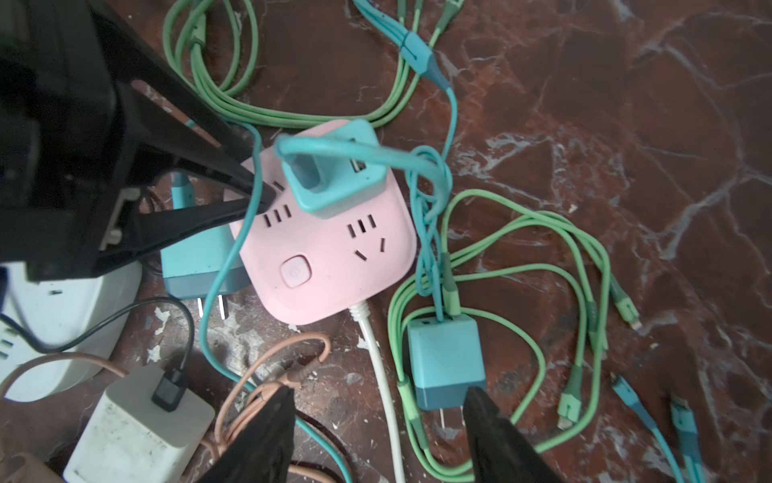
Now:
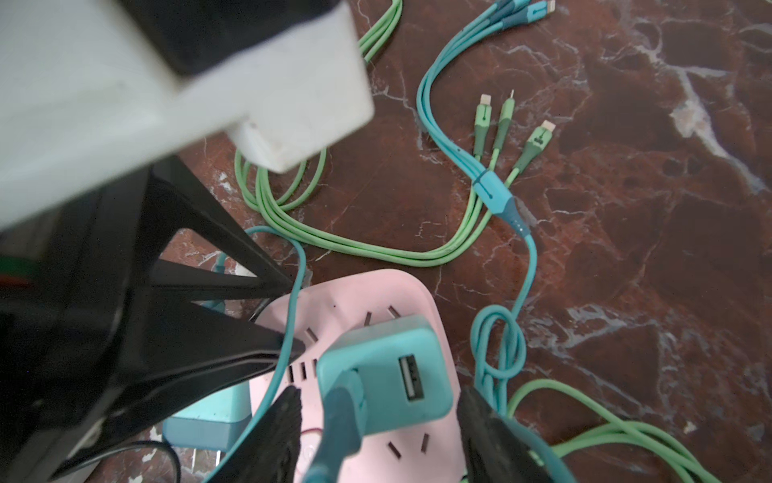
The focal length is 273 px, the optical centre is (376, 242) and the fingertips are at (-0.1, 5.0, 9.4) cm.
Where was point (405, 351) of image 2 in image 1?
[347, 136]
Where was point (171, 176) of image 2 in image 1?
[107, 12]
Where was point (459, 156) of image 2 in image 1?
[383, 22]
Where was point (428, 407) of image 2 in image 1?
[368, 175]
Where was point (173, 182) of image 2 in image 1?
[111, 19]
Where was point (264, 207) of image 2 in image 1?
[207, 93]
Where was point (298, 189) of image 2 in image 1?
[237, 74]
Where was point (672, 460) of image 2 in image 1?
[558, 227]
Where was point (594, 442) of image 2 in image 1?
[508, 230]
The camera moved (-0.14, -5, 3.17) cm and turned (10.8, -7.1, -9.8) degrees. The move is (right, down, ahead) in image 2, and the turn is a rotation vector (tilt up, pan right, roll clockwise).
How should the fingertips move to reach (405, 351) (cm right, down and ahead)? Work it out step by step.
Same point in image 1: (347, 136)
Lens distortion: small, but non-square pixels can throw off triangulation
Depth: about 8.5 cm
Right of the camera: about 0.9 cm
Down from the camera: about 3.2 cm
Offset = (right, down, depth) - fingertips = (0.9, 3.2, 8.5) - (-0.1, 5.0, 9.4) = (1.0, -1.8, -0.9) cm
Is that point where the fingertips would close? no
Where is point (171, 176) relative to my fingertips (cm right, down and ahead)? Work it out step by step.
Same point in image 1: (107, 12)
Lens distortion: small, but non-square pixels can throw off triangulation
Depth: about 9.4 cm
Right of the camera = (x - centre x) * depth / focal length = (171 - 376) * 9.4 / 273 = -7.1 cm
Down from the camera = (y - centre y) * depth / focal length = (176 - 242) * 9.4 / 273 = -2.3 cm
Offset = (right, down, depth) - fingertips = (-7.1, -2.3, 9.4) - (-0.1, 5.0, 9.4) = (-7.0, -7.3, 0.0) cm
Is that point where the fingertips would close? no
